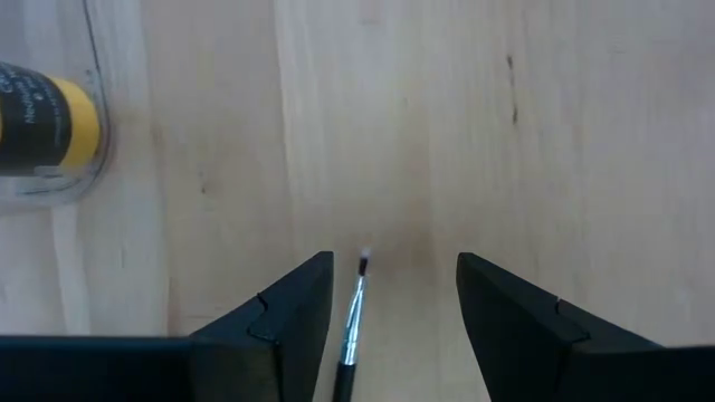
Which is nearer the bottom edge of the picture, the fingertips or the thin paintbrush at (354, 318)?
the thin paintbrush at (354, 318)

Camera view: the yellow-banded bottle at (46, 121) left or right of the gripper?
left

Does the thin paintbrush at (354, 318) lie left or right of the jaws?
left

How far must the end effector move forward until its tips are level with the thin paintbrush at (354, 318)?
around 0.6 cm

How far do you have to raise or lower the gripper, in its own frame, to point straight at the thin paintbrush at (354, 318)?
2.3 cm down

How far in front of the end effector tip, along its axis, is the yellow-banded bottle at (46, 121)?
around 1.1 cm

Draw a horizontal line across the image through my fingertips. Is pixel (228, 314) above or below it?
below

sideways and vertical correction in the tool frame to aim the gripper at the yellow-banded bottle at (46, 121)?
10.3 cm to the left / 4.2 cm up

